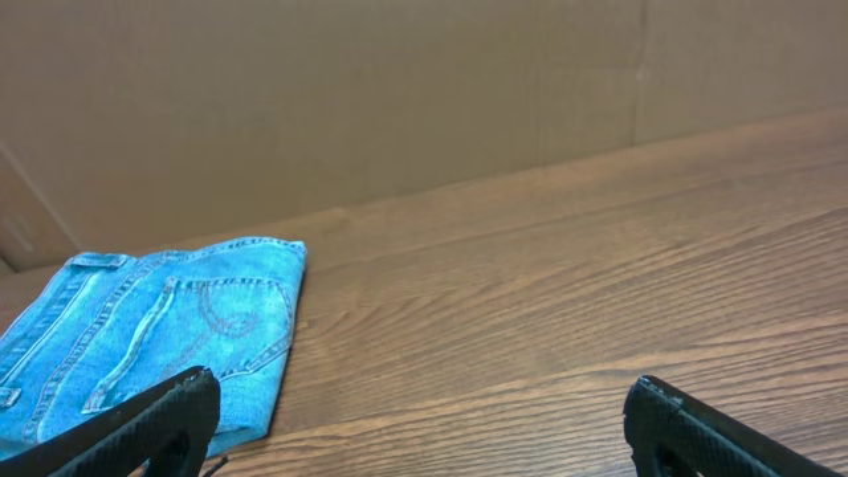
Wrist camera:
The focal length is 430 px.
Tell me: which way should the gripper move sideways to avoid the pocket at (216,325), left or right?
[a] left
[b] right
b
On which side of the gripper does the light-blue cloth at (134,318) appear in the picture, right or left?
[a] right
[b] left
b
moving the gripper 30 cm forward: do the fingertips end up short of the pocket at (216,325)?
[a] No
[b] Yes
a
